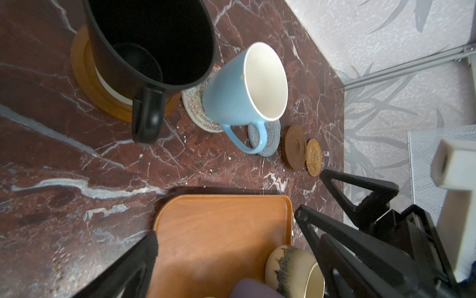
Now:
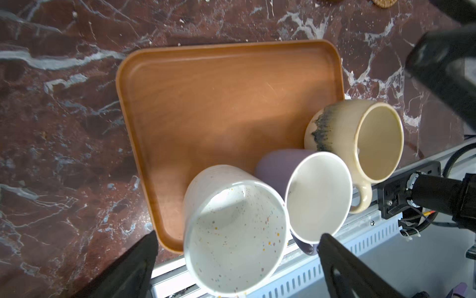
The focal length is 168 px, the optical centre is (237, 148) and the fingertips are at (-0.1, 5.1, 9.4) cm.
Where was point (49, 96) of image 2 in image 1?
[84, 224]
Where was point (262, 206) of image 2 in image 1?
out of view
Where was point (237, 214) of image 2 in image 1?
out of view
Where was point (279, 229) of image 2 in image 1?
out of view
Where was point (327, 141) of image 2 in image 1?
[286, 284]
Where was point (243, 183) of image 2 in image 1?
out of view
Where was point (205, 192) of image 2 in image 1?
out of view
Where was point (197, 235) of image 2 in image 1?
out of view
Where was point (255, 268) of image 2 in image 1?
out of view
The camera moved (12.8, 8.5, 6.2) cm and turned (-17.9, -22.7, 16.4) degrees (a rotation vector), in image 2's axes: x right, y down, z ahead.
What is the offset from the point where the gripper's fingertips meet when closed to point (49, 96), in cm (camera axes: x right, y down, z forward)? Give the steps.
Match in image 1: (84, 224)
Lens distortion: small
Without the rotation = (84, 224) rotated by (17.9, 22.7, -16.4) degrees = (197, 179)
Parallax in x = 197 - 49 = 148 px
Pixels from centre = 197 - 237 = -40 px
Depth = (focal length * move right - pixels from centre * move ahead) / parallax = (168 * 12.8 - (-40) * 6.2) / 148 = (2150.4 - (-248)) / 148 = 2398.4 / 148 = 16.2 cm
Right of the camera: about -18.2 cm
Down from the camera: about -4.7 cm
Offset = (right, down, depth) - fingertips = (-18.2, -4.7, 16.2) - (-0.1, 5.1, 9.4) = (-18.1, -9.8, 6.8) cm
Between the fingers? no
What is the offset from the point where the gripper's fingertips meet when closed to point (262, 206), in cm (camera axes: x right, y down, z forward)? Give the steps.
Match in image 1: out of view, so can't triangulate
Depth by eye: about 18.2 cm
Right of the camera: about 2.8 cm
Down from the camera: about 5.9 cm
Offset = (right, down, depth) - fingertips = (2.8, 5.9, 18.2) - (-0.1, 5.1, 9.4) = (2.9, 0.8, 8.8) cm
Between the fingers? no
